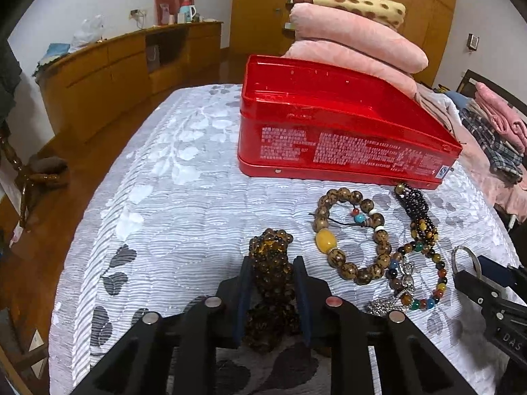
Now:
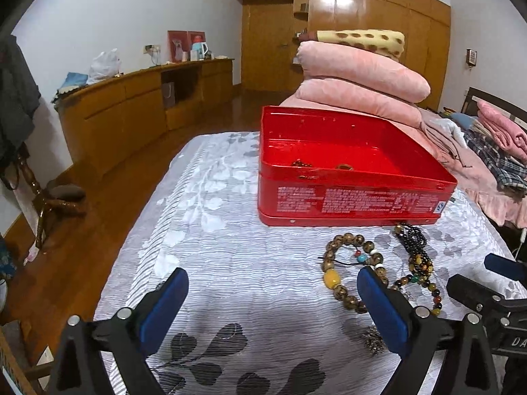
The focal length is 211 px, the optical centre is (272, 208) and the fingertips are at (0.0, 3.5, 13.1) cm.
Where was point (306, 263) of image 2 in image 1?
[295, 221]
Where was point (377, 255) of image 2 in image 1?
[377, 216]
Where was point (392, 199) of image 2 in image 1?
[394, 154]
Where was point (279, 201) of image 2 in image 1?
[263, 146]
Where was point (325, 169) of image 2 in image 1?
[319, 108]
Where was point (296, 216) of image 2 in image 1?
[282, 164]
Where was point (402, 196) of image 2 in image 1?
[405, 152]
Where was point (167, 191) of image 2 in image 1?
[139, 143]
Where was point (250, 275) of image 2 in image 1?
[226, 235]
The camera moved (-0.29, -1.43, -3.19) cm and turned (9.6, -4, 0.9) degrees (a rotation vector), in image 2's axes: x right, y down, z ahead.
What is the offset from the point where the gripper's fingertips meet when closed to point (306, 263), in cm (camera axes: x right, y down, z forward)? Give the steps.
Match in image 1: (295, 221)
Lens distortion: small
Corrected for the turn = (295, 221) rotated by (-9.6, 4, -0.9) degrees = (311, 257)
Shift in y = 257 - 263 = -6 px, too small to triangulate
Estimated depth ≈ 18.2 cm
Right of the camera ≈ 3.0 cm
Down from the camera ≈ 4.9 cm
Offset = (right, down, depth) - fingertips = (3.0, 4.9, 18.2) - (0.0, 3.5, 13.1) = (3.0, 1.4, 5.1) cm
If I closed now, would that point be between the fingertips? no
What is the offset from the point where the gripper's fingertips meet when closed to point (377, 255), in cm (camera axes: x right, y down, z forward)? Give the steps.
Match in image 1: (377, 216)
Lens distortion: too large to triangulate
Estimated depth ≈ 17.7 cm
Right of the camera ≈ 9.8 cm
Down from the camera ≈ 4.5 cm
Offset = (right, down, depth) - fingertips = (9.8, 4.5, 17.7) - (0.0, 3.5, 13.1) = (9.8, 1.0, 4.6) cm
If I closed now, would that point be between the fingertips? no
